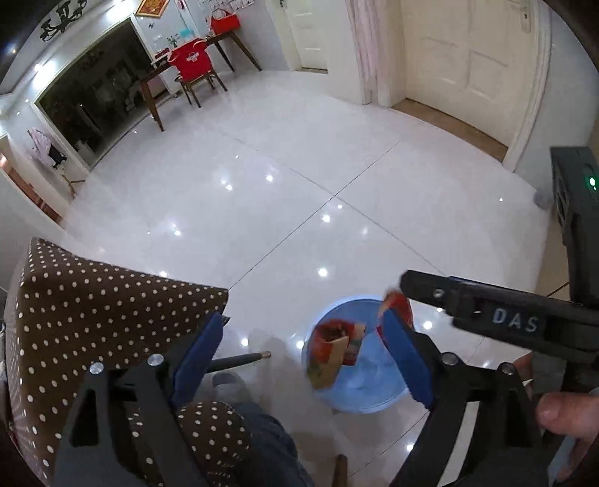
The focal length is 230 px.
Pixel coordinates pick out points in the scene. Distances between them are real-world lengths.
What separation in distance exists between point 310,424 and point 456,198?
100.3 centimetres

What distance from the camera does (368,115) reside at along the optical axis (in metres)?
1.206

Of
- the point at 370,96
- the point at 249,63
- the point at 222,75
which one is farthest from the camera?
the point at 222,75

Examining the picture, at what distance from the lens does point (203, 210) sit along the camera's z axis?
1104 millimetres

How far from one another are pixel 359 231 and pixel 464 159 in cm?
73.0

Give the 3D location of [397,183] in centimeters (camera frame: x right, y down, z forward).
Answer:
(41.0, -28.5, 90.2)

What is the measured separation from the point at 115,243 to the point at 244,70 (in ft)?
9.362

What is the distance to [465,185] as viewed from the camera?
2.681ft

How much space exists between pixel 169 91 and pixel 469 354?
184.83 inches

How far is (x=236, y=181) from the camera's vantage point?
45.25 inches

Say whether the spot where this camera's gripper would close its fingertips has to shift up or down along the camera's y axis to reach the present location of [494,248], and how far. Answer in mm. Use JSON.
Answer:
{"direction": "up", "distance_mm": 43}

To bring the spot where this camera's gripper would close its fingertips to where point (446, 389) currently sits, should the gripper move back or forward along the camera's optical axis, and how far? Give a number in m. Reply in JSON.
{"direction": "back", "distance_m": 0.072}

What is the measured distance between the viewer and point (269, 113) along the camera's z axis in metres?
1.476

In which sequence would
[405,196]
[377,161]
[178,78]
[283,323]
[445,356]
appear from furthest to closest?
[178,78] > [377,161] > [405,196] > [283,323] > [445,356]

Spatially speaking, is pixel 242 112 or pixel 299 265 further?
pixel 242 112

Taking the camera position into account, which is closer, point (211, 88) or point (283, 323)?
point (283, 323)

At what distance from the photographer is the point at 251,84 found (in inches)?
79.37

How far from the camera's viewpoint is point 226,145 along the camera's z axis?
1382mm

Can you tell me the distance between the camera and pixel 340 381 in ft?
1.791

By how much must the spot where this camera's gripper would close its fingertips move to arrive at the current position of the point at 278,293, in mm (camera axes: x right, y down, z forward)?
(-77, 114, 659)

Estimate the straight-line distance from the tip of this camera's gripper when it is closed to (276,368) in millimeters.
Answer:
635

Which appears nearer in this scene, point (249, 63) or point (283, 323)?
point (283, 323)

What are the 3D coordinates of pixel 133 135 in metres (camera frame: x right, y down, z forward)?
(-2.592, -1.780, 2.545)

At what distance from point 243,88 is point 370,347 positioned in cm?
262.1

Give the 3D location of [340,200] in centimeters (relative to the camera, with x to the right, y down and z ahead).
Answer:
(16.3, -20.5, 92.3)

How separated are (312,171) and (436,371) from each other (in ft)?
3.491

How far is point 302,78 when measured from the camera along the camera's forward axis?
1764mm
